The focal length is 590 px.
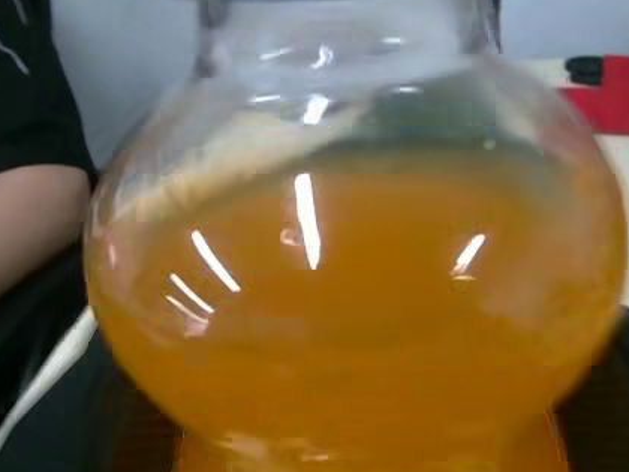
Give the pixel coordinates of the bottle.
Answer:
(349, 337)

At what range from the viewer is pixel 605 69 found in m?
0.541

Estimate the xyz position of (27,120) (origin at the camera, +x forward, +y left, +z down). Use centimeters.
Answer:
(50.4, 24.7, -9.9)

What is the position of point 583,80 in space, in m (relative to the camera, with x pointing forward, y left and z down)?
(0.537, -0.242, -0.140)

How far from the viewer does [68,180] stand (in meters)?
0.509

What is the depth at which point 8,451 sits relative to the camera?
6.1cm

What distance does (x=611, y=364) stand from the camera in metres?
0.072

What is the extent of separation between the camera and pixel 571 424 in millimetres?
77

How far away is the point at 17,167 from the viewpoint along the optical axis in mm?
494

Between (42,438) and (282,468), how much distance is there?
0.085 feet

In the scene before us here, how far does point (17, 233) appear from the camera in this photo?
0.463 m

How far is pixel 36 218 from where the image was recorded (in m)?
0.478

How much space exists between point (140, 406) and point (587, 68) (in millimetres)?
579
